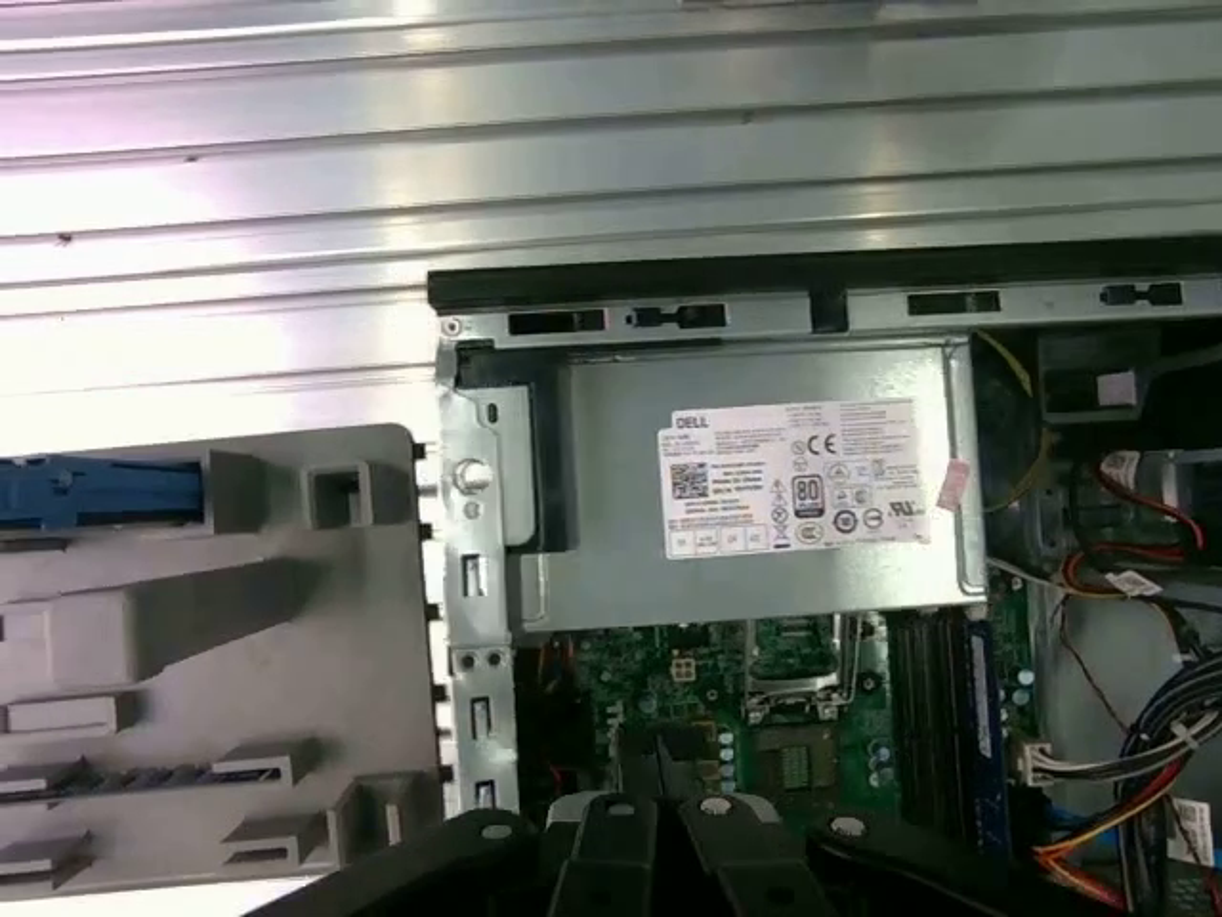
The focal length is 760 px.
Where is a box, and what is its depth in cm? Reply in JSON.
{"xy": [745, 480], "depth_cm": 21.9}
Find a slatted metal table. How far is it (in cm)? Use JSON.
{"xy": [575, 134], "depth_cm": 38.6}
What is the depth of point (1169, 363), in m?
0.287
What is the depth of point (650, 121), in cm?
38.7
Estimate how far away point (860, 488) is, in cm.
22.0
